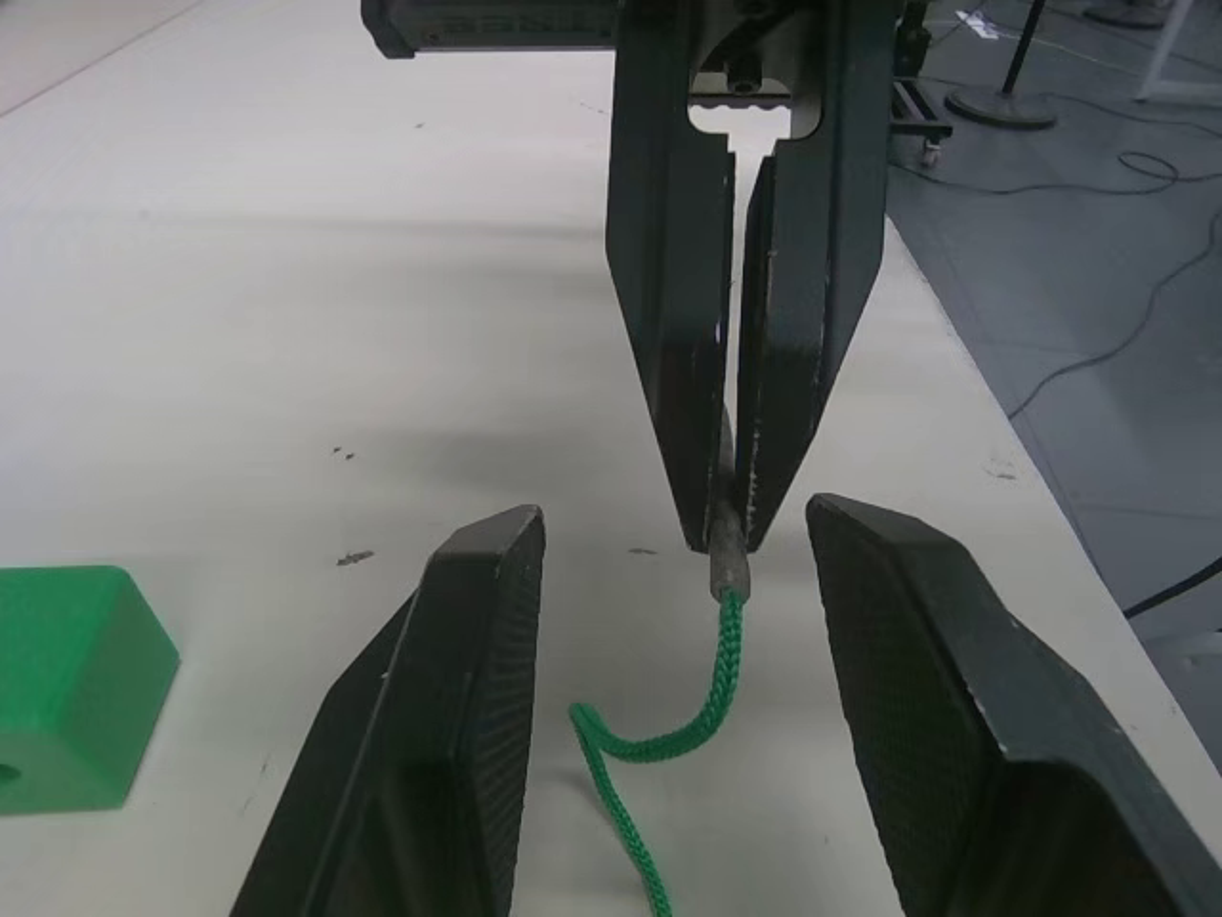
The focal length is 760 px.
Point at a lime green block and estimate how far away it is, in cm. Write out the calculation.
Position in the image: (86, 650)
Edges: (88, 568), (88, 809)
Size in the image = 809 - 568 = 241 px
True size ~ 3.9 cm
Depth = focal length * true size / size in the image = 760 * 3.9 / 241 = 12.3 cm
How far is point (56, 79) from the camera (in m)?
0.385
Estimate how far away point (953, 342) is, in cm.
23.6
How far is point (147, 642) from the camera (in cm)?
13.1
